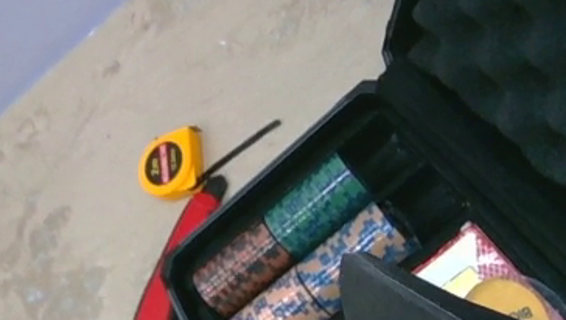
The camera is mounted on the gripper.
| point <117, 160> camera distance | 63 centimetres |
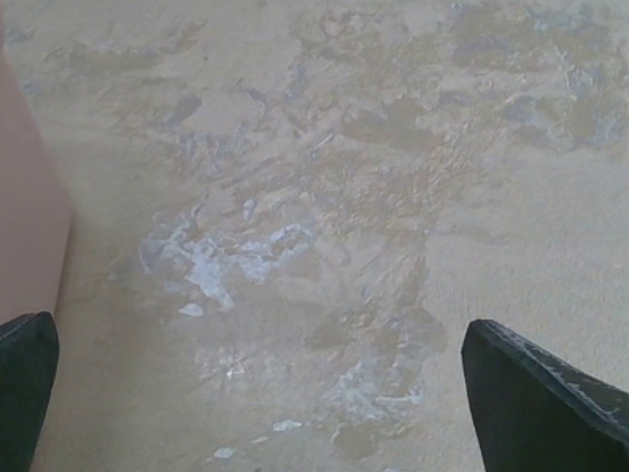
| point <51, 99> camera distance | 30 centimetres |
